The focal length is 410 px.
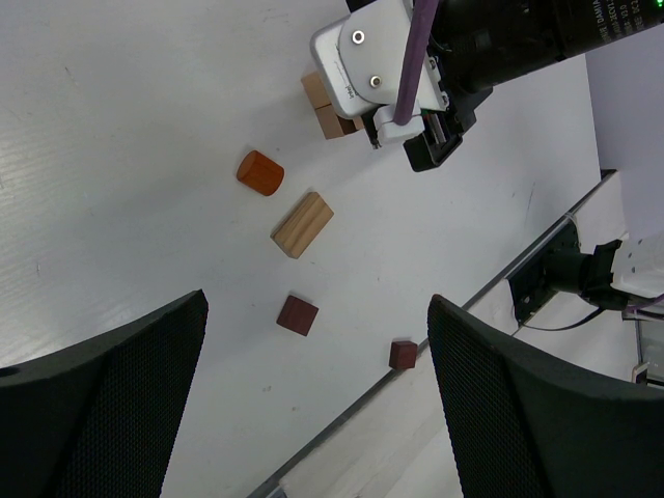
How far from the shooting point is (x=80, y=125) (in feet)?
0.922

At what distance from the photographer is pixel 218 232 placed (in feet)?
1.130

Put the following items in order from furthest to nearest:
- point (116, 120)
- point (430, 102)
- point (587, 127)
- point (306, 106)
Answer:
point (587, 127) → point (306, 106) → point (116, 120) → point (430, 102)

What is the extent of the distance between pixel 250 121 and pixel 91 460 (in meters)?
0.312

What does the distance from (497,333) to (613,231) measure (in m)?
0.837

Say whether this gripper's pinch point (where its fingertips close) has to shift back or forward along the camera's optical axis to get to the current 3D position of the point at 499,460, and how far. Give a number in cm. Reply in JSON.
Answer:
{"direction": "back", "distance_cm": 6.5}

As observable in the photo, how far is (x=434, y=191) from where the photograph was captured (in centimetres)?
49.0

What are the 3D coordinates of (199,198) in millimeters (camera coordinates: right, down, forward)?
(-108, -44, 333)

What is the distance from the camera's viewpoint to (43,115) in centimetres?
26.9

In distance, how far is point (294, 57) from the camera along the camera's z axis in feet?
1.210

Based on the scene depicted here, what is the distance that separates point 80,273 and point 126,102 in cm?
12.9

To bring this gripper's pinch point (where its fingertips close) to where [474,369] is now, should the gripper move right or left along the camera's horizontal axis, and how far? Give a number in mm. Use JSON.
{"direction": "right", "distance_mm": 41}

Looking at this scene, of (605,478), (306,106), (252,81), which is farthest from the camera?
(306,106)

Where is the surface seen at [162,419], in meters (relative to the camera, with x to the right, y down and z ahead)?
(-0.047, 0.047, 0.114)

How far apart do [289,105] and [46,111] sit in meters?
0.189

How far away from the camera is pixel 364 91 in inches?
7.07

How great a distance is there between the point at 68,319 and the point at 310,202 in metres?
0.213

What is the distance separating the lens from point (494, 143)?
0.547m

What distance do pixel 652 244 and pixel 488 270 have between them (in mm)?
186

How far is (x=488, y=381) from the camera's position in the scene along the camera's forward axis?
0.090 metres

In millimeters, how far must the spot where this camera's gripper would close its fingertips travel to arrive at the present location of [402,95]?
94

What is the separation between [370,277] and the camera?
446 mm

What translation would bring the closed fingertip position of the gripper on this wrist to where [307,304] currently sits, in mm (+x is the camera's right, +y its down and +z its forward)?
(-16, 33, 238)

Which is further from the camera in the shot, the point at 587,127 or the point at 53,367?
the point at 587,127

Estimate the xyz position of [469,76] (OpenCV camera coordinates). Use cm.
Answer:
(7.9, -10.0, 22.9)

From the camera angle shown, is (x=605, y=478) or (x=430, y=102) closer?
(x=605, y=478)

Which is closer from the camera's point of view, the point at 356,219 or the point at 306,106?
the point at 306,106
